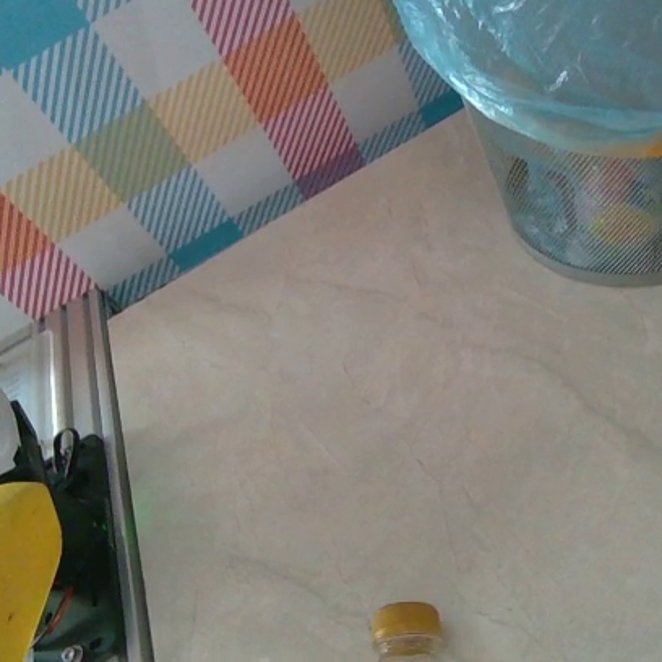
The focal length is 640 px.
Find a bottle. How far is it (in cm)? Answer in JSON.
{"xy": [406, 628], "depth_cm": 37.9}
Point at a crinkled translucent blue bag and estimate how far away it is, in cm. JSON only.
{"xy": [640, 21], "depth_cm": 30.3}
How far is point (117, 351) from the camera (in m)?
0.663
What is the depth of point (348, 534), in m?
0.448
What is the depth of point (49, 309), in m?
0.744
